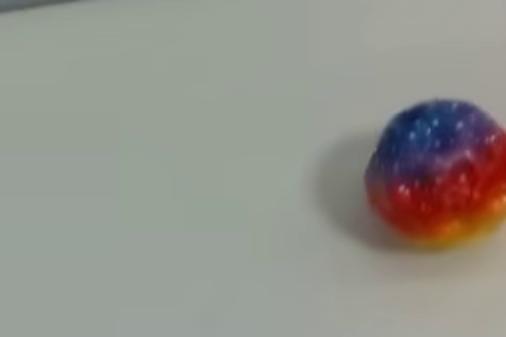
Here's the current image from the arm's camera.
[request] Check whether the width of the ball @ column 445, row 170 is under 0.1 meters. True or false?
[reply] True
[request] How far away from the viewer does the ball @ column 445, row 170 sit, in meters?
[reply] 0.522 meters, roughly.
